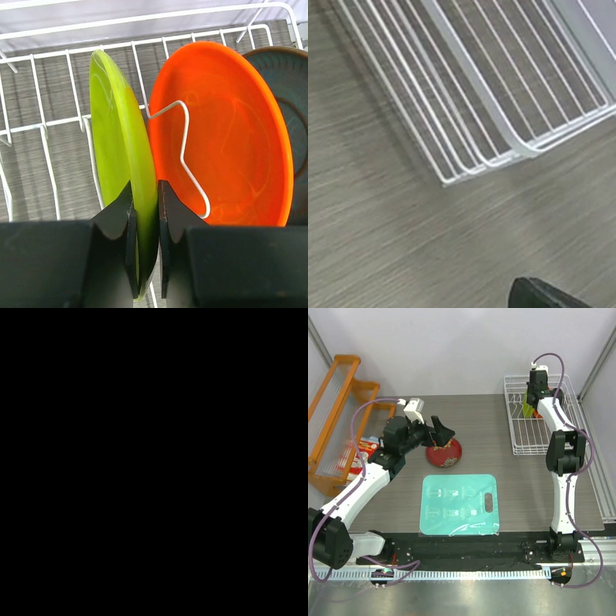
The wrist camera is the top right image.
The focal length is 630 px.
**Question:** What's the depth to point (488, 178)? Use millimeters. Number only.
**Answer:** 568

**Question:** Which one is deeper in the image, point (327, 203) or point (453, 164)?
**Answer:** point (453, 164)

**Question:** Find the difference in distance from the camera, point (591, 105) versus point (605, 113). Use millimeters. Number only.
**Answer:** 118

